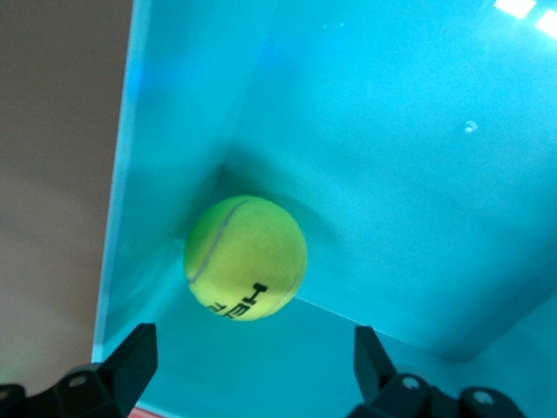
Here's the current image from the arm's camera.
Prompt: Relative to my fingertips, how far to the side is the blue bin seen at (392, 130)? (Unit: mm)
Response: 75 millimetres to the right.

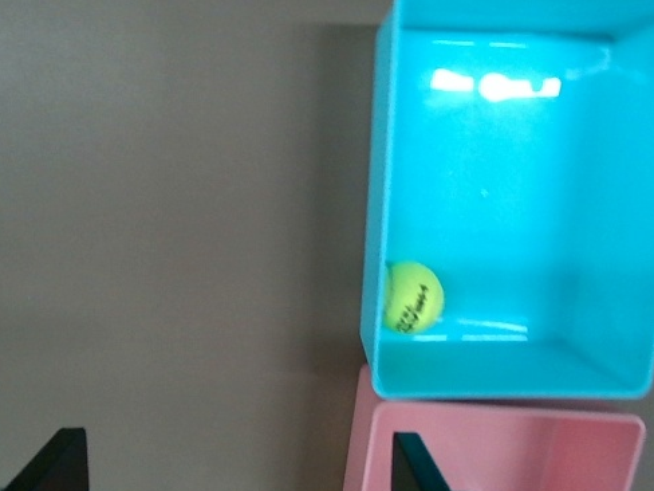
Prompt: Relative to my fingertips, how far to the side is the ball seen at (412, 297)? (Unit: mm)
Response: 133 millimetres to the right.

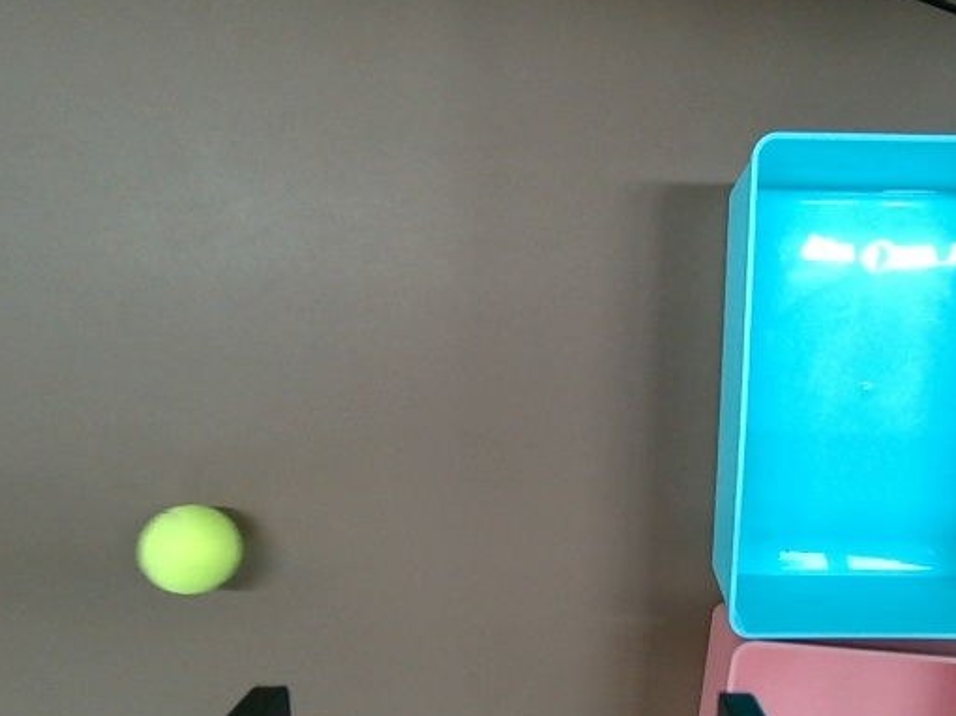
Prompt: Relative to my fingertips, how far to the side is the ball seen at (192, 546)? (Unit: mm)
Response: 229 millimetres to the left.

